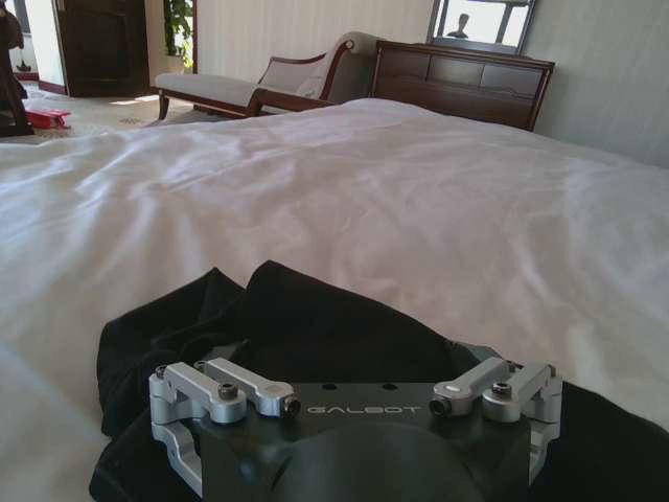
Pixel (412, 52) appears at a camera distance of 2779 mm.
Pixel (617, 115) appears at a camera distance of 2771 mm.
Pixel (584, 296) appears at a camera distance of 369 mm.
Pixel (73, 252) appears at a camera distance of 297 mm.
